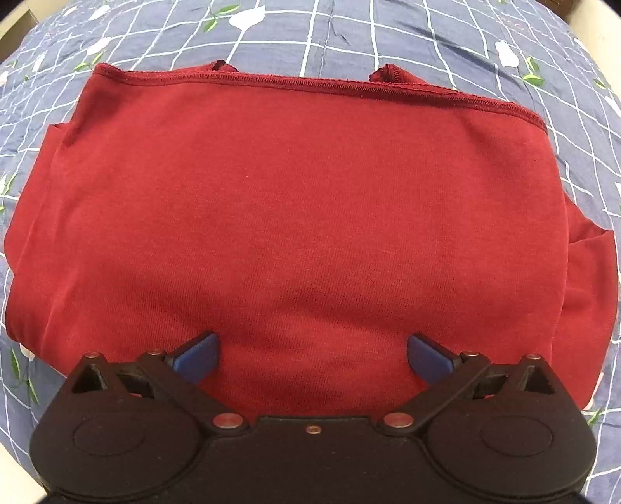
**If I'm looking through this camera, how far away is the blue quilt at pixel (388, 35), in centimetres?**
24.0 centimetres

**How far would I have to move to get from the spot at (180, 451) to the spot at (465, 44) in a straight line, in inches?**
16.5 inches

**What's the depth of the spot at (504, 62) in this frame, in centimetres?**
23.2 centimetres

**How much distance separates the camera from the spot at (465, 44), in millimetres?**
235 millimetres

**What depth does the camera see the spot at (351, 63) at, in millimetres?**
233 millimetres

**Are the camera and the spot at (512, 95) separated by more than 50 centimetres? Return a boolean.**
false

